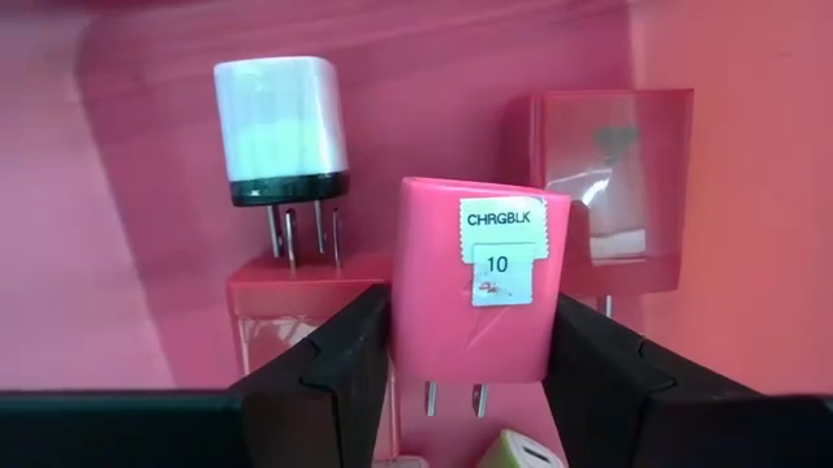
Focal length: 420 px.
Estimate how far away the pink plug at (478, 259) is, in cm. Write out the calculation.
Physical span: about 3.9 cm
Edge pixels: (467, 381), (486, 184)
Span in the image = sqrt((486 - 467)^2 + (381 - 184)^2) = 198 px
Depth = focal length * physical span / span in the image = 420 * 3.9 / 198 = 8.3 cm
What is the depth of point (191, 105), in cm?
12.2
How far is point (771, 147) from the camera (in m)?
0.14
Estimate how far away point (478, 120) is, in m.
0.13
